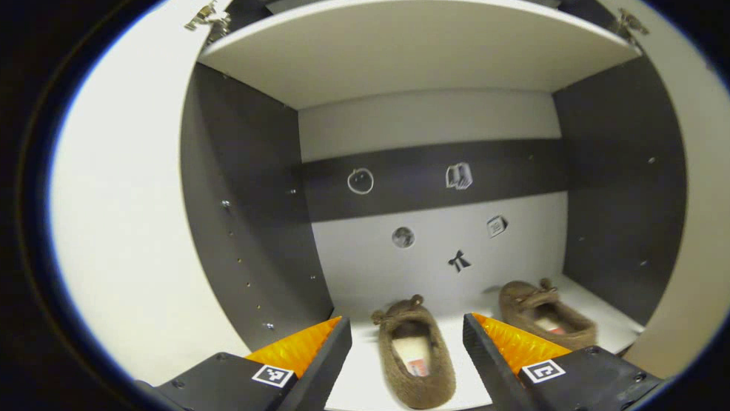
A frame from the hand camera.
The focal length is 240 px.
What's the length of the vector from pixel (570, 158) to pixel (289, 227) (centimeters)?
50.3
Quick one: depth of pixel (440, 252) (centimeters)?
38.7
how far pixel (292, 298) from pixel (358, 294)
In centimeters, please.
15.8
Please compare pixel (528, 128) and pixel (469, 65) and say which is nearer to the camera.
pixel (469, 65)
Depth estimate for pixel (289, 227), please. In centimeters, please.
33.8
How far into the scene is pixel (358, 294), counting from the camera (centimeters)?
42.0
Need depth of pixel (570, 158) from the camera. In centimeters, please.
30.3
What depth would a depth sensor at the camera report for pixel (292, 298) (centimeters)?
29.8
